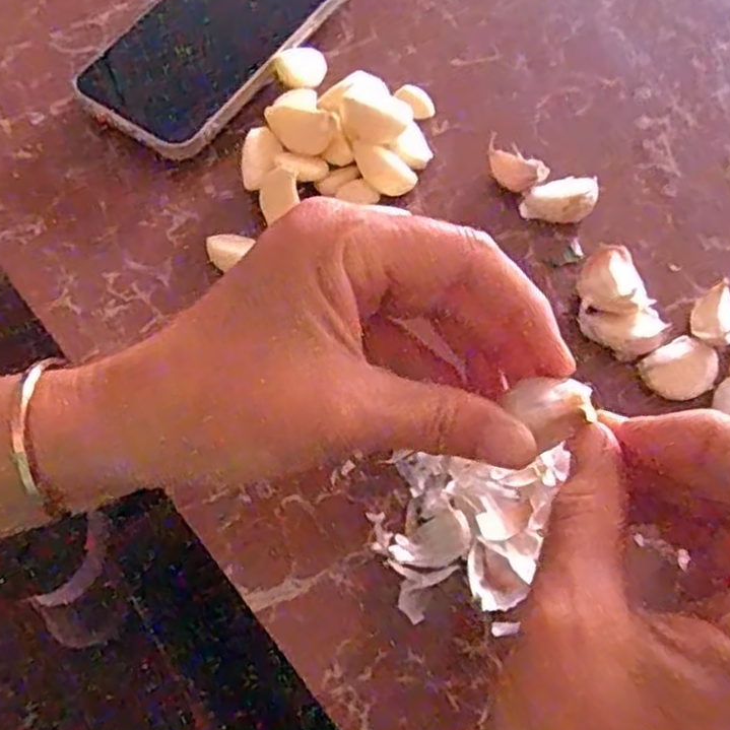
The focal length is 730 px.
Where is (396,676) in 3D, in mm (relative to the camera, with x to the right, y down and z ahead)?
(11, 114, 267)

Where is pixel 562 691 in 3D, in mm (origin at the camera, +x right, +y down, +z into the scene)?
(48, 79, 177)

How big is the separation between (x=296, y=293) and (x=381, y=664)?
0.476ft

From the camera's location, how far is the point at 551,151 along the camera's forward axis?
35.3 centimetres

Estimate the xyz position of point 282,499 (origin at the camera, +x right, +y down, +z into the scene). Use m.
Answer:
(-0.033, 0.053, 0.292)

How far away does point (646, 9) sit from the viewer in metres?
0.392

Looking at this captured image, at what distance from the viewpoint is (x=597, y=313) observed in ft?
1.022

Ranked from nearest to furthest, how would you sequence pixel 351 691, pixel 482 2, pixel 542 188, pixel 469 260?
pixel 469 260 < pixel 351 691 < pixel 542 188 < pixel 482 2

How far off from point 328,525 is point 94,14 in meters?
0.306

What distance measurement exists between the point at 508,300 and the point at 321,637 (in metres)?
0.145

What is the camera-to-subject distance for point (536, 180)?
33.5cm

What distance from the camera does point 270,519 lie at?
28.9 centimetres

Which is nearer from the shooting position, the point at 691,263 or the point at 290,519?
the point at 290,519

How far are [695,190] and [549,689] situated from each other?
260mm

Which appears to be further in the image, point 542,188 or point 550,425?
point 542,188

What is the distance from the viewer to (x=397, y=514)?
0.952 ft

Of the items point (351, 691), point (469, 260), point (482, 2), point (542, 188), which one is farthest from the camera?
point (482, 2)

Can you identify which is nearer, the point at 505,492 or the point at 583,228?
the point at 505,492

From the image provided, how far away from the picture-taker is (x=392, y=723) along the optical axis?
0.854 ft

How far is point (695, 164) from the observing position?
0.353 metres

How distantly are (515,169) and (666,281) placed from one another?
0.280 ft

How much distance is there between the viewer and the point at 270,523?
0.289 m

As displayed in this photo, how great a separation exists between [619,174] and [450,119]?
86mm
